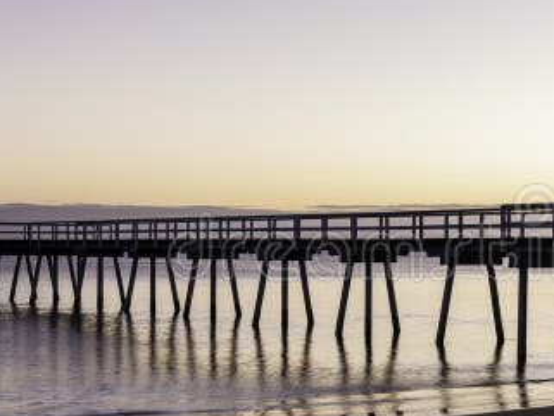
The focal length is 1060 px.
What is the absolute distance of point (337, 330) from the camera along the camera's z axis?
35.8m

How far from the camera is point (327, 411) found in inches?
781

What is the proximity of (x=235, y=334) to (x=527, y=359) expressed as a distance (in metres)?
13.0

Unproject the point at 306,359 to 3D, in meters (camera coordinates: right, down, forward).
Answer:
(0.85, 4.33, 30.36)

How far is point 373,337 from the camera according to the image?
36650mm

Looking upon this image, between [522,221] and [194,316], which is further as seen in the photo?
[194,316]

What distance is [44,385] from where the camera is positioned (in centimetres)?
2589

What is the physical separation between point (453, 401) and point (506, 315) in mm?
29197

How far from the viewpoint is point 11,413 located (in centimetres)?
2158

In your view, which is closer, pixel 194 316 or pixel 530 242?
pixel 530 242

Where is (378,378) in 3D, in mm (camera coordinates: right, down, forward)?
(2482, 4184, 25838)

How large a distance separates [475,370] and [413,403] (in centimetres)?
682

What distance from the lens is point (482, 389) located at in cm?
2287

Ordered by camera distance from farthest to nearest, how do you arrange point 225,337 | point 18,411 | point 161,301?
point 161,301 > point 225,337 > point 18,411

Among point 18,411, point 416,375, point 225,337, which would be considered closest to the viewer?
point 18,411

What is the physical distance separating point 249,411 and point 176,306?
2617 centimetres

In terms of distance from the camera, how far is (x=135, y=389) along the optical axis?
24.9 meters

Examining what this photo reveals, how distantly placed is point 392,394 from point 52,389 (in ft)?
26.2

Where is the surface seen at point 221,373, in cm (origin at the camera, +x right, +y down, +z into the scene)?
(-138, 425, 2762)

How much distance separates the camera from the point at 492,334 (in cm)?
3781

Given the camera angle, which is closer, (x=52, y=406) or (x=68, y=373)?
(x=52, y=406)

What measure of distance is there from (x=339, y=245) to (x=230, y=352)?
5460 mm

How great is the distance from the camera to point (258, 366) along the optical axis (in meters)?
28.9
